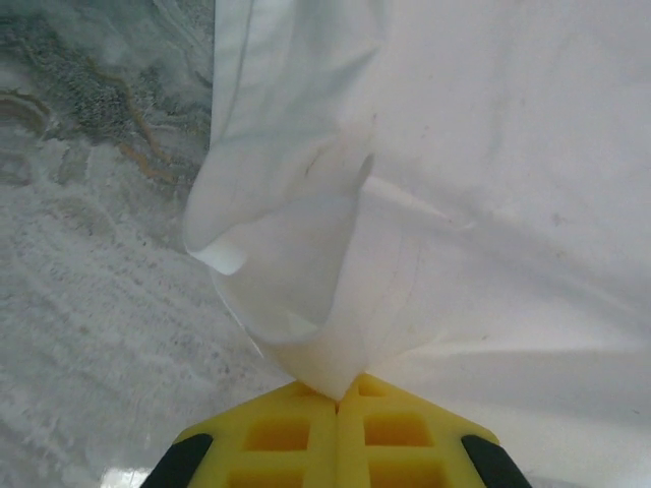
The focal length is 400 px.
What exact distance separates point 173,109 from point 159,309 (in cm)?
10.2

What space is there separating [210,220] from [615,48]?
0.905 ft

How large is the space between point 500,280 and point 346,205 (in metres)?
0.10

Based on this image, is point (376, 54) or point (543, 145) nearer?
point (376, 54)

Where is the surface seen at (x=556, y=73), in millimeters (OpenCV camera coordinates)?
(142, -107, 248)

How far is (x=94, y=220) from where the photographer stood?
0.19 metres

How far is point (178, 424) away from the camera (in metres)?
0.20

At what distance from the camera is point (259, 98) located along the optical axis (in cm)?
21.5

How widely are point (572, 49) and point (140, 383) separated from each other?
317 mm

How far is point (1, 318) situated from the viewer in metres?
0.18

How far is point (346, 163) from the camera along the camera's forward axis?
222mm

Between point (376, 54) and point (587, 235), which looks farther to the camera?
point (587, 235)

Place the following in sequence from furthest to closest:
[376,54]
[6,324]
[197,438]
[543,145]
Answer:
[543,145], [376,54], [6,324], [197,438]

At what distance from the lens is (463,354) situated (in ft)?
0.75

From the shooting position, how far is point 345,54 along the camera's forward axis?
0.721 feet

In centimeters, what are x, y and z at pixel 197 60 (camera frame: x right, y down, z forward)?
(-7.0, -9.7, 20.8)

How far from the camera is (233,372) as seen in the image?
20.4 cm

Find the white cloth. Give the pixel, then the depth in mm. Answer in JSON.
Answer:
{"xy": [336, 306], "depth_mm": 211}
